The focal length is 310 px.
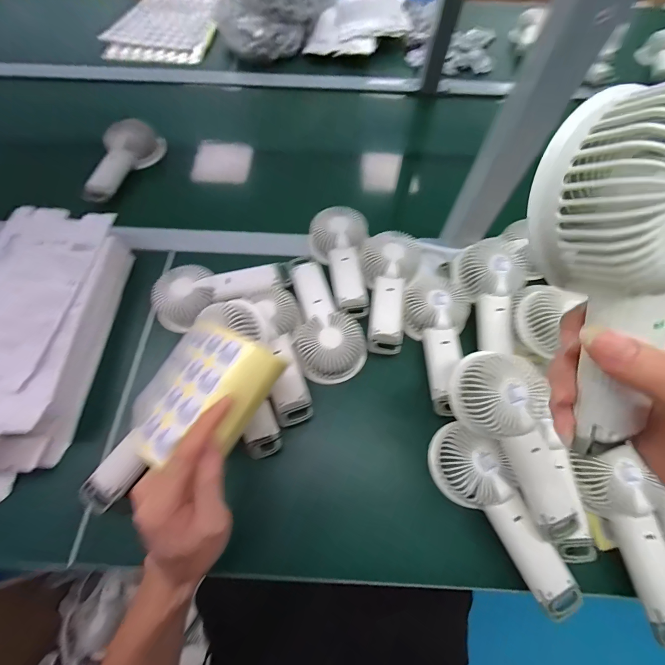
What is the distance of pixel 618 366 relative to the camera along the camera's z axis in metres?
0.143

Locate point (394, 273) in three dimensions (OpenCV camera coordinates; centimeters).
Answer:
(8.4, -8.0, 41.9)

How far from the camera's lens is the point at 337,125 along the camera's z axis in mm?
1368

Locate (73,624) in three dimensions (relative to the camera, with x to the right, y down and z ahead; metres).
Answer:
(-0.564, 0.637, 0.673)

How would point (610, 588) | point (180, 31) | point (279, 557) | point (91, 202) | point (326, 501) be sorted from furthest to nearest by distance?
point (180, 31)
point (91, 202)
point (326, 501)
point (279, 557)
point (610, 588)

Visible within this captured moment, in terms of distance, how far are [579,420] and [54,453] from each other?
503 millimetres

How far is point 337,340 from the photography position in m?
0.376

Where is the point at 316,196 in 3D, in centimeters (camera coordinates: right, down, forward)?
(-9.0, -75.6, 171.0)

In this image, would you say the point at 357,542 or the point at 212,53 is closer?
the point at 357,542

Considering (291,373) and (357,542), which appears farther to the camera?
(357,542)

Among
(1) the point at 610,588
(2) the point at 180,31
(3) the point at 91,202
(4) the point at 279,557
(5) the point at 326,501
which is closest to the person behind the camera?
(1) the point at 610,588

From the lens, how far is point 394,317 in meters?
0.405

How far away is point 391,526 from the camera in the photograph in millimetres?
455

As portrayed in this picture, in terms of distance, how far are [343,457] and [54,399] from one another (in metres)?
0.369

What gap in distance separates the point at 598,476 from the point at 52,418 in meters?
0.587

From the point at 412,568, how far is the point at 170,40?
1095mm

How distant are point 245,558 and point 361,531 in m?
0.164

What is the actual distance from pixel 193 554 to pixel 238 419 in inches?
3.79

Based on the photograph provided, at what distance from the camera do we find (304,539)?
0.431 meters

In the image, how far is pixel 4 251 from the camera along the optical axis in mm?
410

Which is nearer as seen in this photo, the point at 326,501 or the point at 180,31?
the point at 326,501

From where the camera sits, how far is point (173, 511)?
211 millimetres

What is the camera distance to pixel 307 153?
4.609 ft
